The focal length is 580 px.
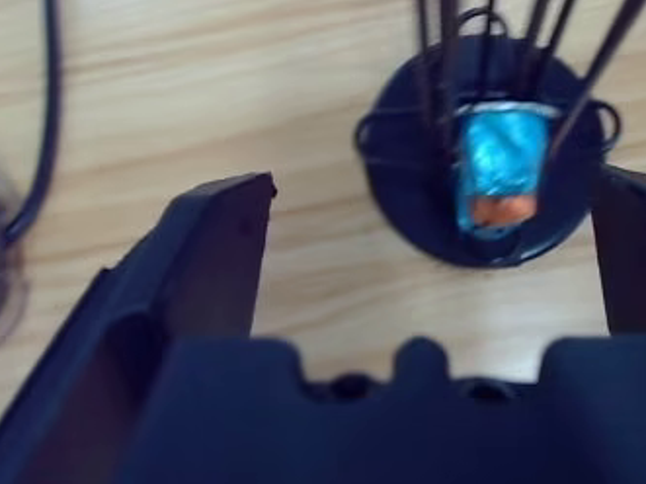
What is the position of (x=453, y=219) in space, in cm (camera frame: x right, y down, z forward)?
(5.7, -1.0, 24.9)

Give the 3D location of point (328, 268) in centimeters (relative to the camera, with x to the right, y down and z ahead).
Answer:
(0.3, 1.2, 26.6)

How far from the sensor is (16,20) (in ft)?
1.05

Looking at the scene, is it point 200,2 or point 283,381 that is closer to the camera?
point 283,381

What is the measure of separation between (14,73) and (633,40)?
0.31 meters

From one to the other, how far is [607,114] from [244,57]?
0.18 m

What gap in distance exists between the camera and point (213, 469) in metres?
0.05

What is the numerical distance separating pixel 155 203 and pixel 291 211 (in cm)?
6.5

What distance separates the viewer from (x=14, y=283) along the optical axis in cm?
28.8

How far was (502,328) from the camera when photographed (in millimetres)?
246

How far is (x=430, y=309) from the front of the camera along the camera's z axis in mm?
254

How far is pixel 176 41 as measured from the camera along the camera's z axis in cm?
30.0

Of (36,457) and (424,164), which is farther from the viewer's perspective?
(424,164)

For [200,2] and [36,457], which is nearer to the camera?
[36,457]

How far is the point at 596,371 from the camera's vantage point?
53 millimetres

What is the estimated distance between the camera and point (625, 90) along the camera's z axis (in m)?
0.25

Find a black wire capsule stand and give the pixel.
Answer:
(479, 209)

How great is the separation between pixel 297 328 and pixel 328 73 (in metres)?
0.12

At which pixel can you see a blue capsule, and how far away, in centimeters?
(500, 164), 17.6 centimeters
